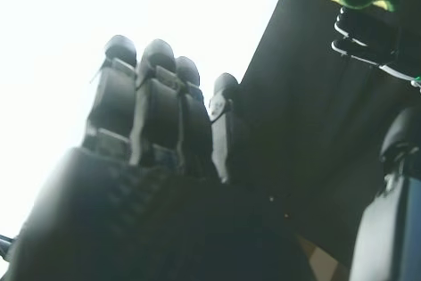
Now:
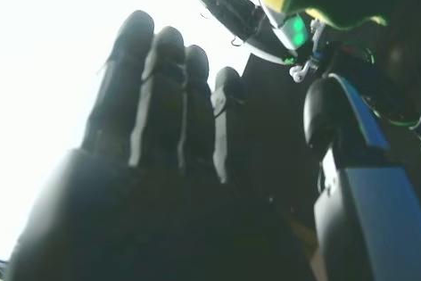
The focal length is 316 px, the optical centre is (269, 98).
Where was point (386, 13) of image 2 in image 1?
out of view
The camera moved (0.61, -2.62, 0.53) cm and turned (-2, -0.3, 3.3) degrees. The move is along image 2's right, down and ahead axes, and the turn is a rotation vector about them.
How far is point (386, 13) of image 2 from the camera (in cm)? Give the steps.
Same point in image 1: out of view, so can't triangulate
Depth: about 21.1 cm
